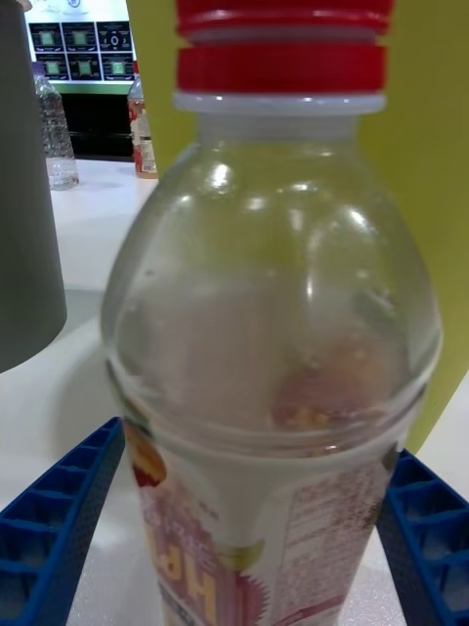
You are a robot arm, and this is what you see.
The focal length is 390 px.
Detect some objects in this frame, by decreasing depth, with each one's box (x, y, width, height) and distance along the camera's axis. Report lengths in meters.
1. clear plastic water bottle: [33, 63, 46, 128]; 0.718 m
2. gray cylinder: [0, 0, 66, 372]; 0.290 m

